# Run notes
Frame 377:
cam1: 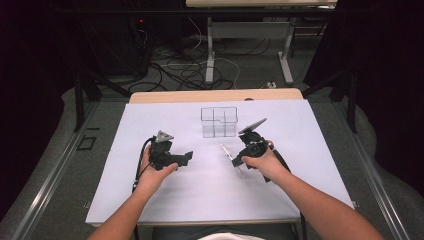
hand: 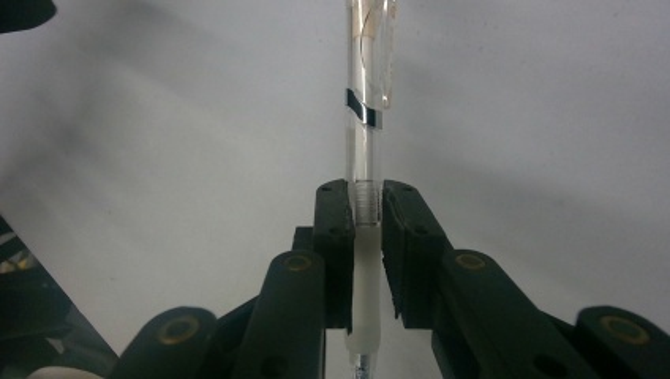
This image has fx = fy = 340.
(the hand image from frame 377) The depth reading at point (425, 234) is seven centimetres.
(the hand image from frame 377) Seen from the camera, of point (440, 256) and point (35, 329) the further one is point (35, 329).
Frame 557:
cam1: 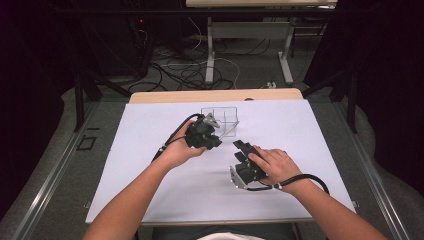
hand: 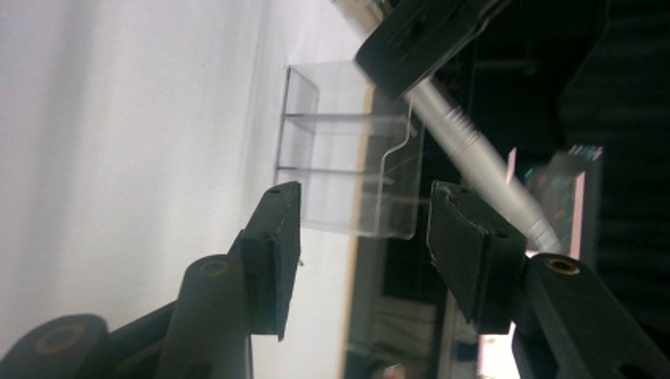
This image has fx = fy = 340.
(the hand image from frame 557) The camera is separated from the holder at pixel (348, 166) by twenty-four centimetres.
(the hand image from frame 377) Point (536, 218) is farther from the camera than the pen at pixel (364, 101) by three centimetres.
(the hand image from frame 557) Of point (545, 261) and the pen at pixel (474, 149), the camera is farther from the pen at pixel (474, 149).
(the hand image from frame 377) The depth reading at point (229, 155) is eighteen centimetres.
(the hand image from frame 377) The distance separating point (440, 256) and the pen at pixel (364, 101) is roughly four centimetres.
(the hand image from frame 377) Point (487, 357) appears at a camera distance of five centimetres.
